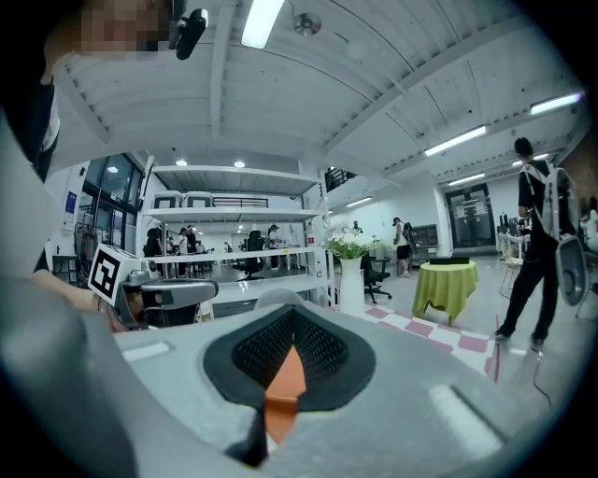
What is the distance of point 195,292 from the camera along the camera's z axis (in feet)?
0.530

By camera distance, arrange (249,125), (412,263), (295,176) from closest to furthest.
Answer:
(295,176) < (249,125) < (412,263)

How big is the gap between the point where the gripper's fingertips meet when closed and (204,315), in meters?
0.355

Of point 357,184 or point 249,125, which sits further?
point 357,184

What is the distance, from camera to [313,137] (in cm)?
223.2

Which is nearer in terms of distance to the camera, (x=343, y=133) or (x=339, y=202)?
(x=343, y=133)

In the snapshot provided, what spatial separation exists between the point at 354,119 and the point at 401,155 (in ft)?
5.788

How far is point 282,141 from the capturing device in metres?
2.166

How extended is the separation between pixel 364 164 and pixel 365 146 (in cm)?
66.8

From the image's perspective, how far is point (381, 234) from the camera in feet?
14.944

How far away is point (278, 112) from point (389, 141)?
2.151m

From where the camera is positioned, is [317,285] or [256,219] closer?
[317,285]

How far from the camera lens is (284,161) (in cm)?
367.9

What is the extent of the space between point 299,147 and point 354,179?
263.9 cm

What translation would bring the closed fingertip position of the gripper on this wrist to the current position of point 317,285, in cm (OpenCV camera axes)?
(25.4, 51.9, 147.1)

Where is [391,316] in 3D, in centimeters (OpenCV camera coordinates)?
(36.1, 30.5, 43.5)

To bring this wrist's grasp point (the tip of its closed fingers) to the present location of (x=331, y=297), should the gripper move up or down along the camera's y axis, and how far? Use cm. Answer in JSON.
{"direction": "down", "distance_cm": 68.9}

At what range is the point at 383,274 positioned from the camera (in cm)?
205.2

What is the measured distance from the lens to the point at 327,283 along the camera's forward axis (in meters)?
1.620

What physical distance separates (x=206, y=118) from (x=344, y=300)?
8.584 ft

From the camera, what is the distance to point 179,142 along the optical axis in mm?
1528

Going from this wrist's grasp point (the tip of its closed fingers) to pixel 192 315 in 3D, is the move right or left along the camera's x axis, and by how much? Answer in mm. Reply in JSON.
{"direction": "left", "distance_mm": 150}

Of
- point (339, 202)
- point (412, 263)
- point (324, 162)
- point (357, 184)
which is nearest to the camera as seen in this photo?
point (324, 162)

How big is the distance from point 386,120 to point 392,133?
420 mm

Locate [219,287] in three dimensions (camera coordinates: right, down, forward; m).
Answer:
(-0.924, 0.617, 1.529)

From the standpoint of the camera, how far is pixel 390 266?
395.2 cm

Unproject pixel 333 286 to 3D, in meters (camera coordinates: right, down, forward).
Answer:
(0.445, 0.601, 1.608)
